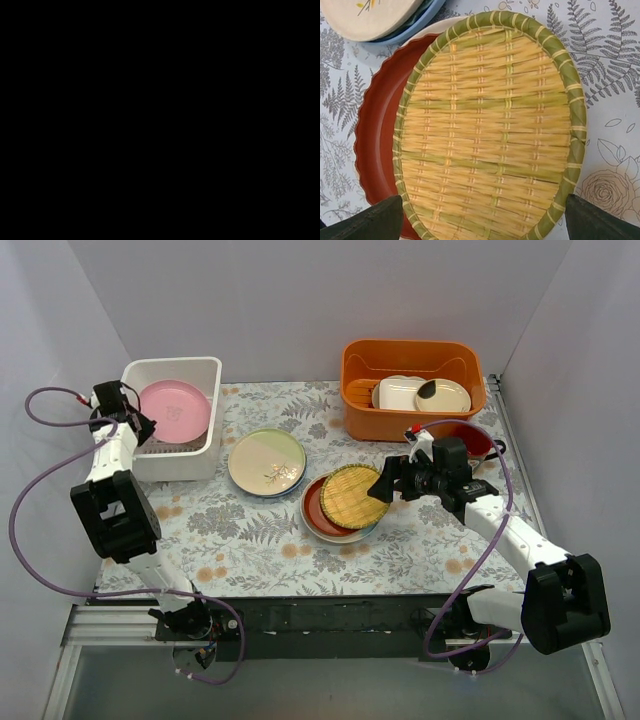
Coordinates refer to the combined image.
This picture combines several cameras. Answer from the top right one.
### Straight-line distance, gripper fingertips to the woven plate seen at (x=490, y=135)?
2.7 inches

